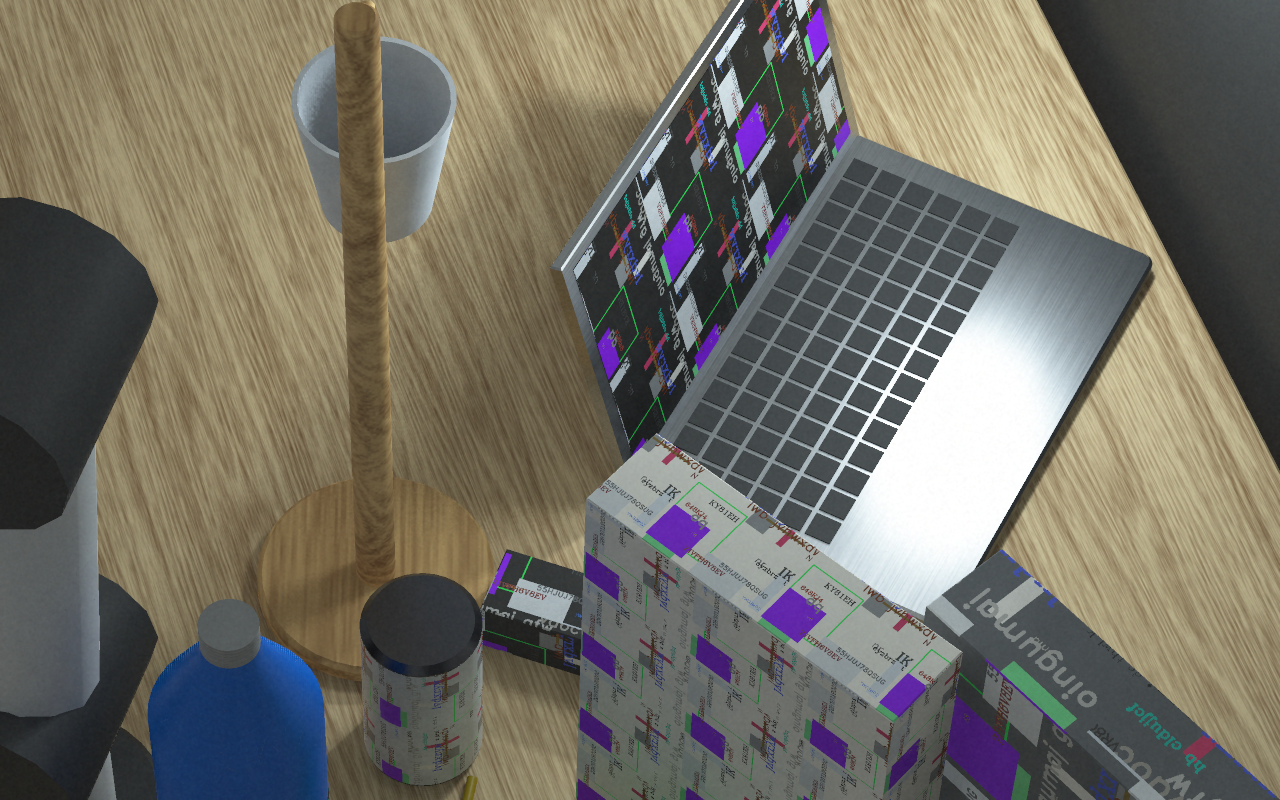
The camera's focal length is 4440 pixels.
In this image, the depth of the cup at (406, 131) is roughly 7.7 feet.
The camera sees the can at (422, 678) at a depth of 7.8 feet.
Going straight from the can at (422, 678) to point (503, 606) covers 0.4 feet.
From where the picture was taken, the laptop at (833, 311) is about 8.7 feet away.
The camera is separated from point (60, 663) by 7.3 feet.
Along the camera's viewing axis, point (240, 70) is 9.1 feet out.
